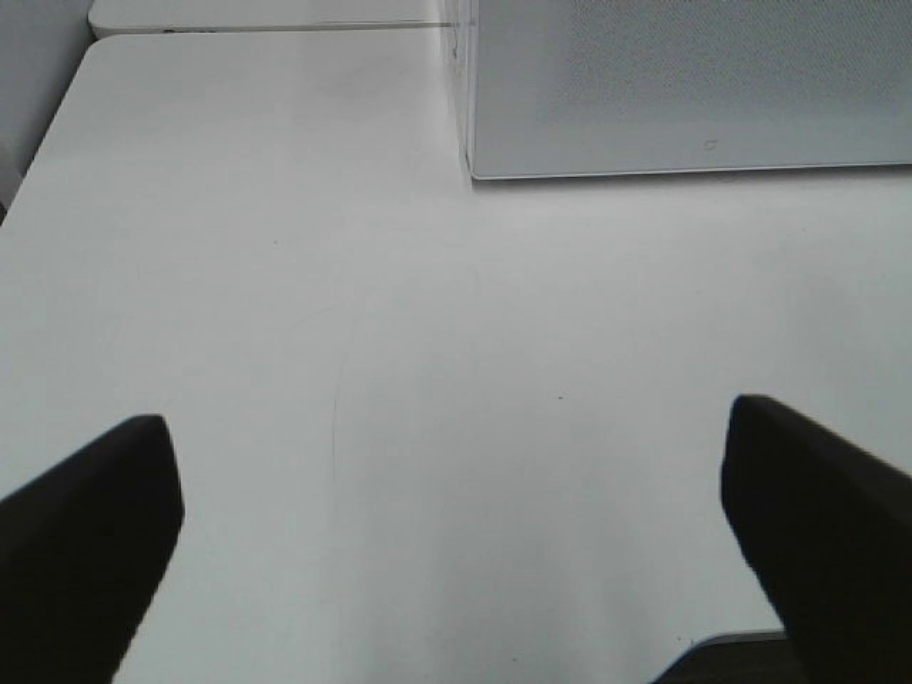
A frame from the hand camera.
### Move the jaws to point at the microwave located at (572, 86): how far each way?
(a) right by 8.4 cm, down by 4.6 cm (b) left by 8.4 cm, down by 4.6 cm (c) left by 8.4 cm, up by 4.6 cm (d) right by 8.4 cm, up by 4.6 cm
(d) right by 8.4 cm, up by 4.6 cm

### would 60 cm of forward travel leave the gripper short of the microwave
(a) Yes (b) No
(b) No

